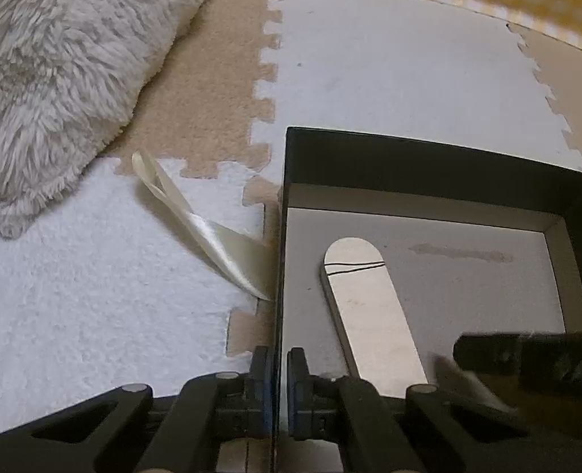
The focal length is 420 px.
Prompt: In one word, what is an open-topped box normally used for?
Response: Storage

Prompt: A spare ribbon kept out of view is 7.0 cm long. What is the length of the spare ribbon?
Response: 7.0 cm

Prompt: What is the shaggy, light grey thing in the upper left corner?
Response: Something fluffy, like a furry cushion or rug

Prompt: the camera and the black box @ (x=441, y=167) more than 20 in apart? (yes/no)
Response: No

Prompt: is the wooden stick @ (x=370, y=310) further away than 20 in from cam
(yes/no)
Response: No

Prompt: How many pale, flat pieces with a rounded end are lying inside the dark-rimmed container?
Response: There is one.

